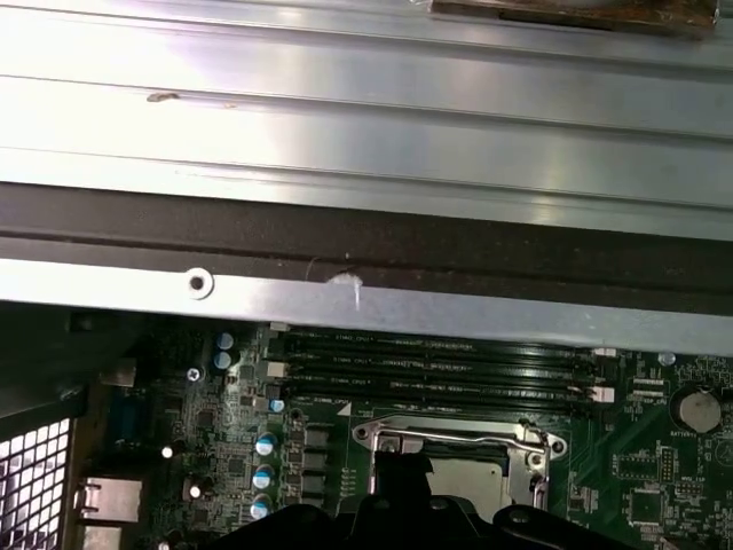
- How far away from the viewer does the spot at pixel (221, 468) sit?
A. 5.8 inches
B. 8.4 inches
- B
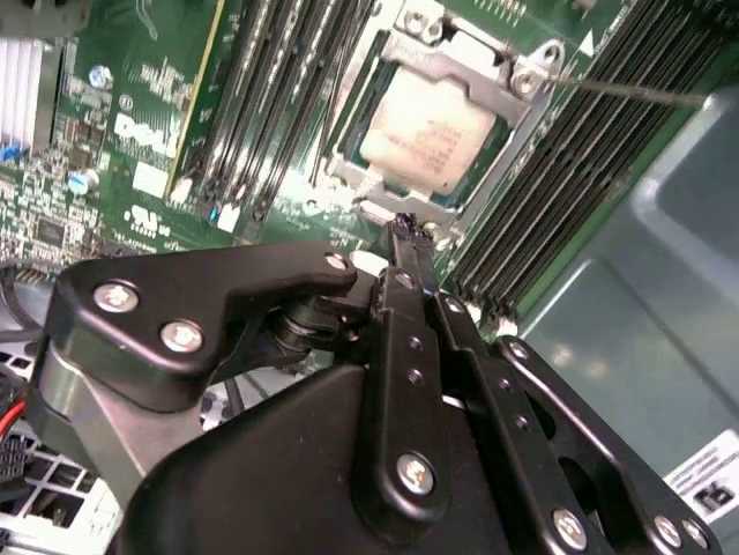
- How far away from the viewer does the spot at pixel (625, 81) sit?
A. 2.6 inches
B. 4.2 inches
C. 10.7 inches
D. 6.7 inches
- D
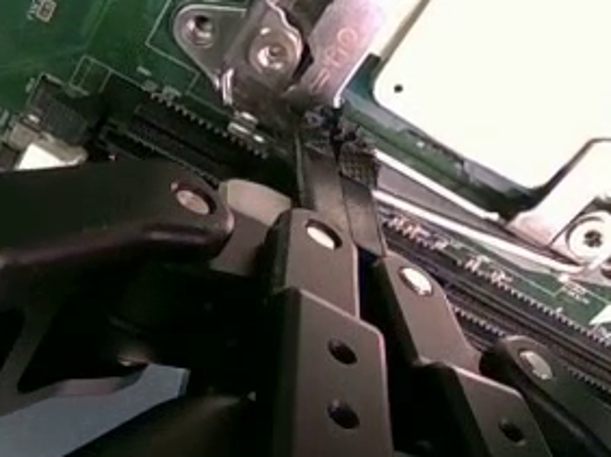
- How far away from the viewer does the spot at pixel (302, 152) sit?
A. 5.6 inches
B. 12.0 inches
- A
